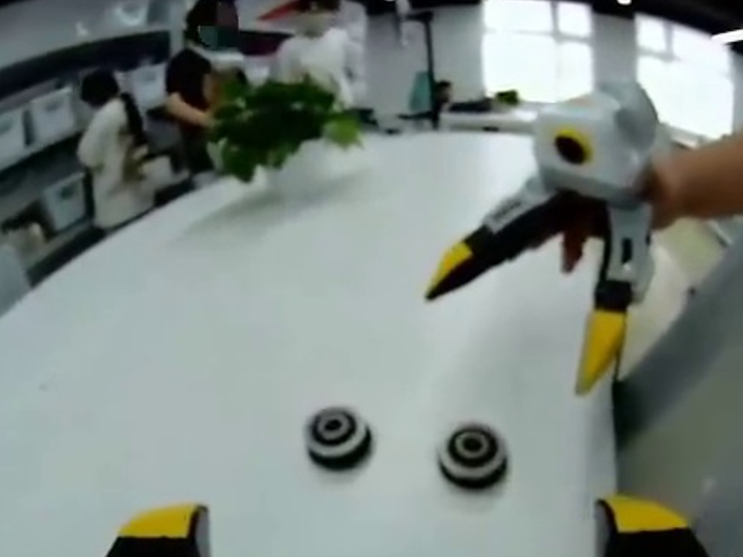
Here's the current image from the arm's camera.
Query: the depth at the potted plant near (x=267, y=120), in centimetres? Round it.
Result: 61 cm.
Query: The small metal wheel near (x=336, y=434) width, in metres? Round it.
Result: 0.04 m.
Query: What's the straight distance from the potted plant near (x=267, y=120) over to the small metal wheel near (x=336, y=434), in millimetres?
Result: 654 mm.
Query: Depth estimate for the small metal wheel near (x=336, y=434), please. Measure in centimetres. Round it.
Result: 23 cm.
